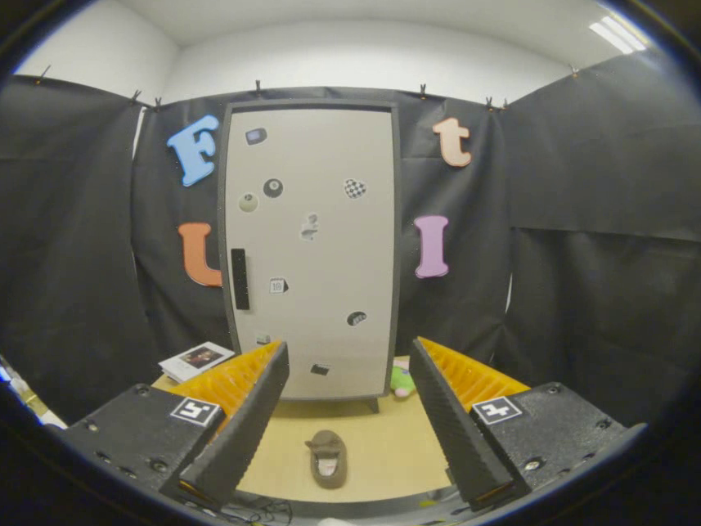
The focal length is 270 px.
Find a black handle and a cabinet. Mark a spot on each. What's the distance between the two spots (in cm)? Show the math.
Black handle: at (240, 278), depth ≈ 54.7 cm
Cabinet: at (311, 249), depth ≈ 55.5 cm
Difference in the image plane ≈ 17.0 cm
Depth difference = 55.5 - 54.7 = 0.8 cm
Distance = √(difference in the image plane² + depth difference²) = √(17.0² + 0.8²) = 17.0 cm
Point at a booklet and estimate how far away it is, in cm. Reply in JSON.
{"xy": [197, 361], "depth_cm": 76.0}
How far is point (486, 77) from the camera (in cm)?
108.6
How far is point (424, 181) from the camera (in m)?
1.128
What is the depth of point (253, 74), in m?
1.052
